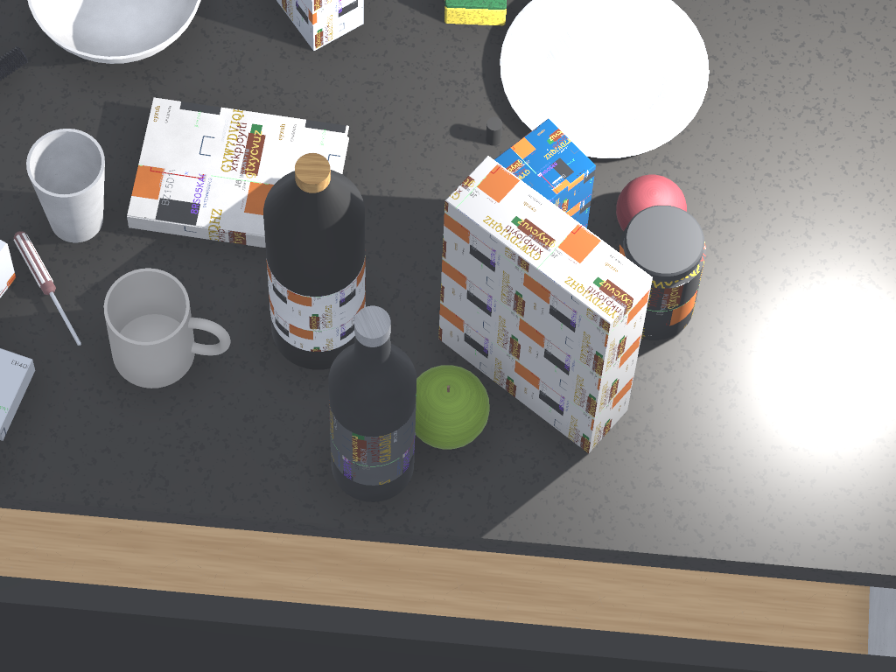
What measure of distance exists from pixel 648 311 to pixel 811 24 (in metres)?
0.396

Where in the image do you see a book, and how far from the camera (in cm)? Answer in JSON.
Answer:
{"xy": [220, 168], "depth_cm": 283.6}

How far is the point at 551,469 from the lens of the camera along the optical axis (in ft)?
8.977

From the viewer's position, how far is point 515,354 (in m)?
2.687

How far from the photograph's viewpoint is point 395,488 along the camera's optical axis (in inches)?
106.56

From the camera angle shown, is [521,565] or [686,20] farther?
[521,565]

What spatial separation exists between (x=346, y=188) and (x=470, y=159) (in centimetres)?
33.3

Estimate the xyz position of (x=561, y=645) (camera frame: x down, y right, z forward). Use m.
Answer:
(0.222, 0.081, 2.145)

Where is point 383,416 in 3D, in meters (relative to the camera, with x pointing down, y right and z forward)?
(0.069, -0.055, 2.550)

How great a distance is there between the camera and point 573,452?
9.002ft

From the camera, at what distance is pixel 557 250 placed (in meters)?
2.521

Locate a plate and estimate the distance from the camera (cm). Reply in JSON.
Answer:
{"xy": [605, 72], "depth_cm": 291.3}

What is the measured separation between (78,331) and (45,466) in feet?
0.457

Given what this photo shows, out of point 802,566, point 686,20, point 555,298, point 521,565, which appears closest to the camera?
point 555,298

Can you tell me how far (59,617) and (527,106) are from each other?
0.907 metres

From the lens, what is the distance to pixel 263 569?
350.7cm

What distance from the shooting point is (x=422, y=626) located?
84.60 inches

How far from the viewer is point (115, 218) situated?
283.7 centimetres

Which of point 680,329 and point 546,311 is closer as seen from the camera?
point 546,311
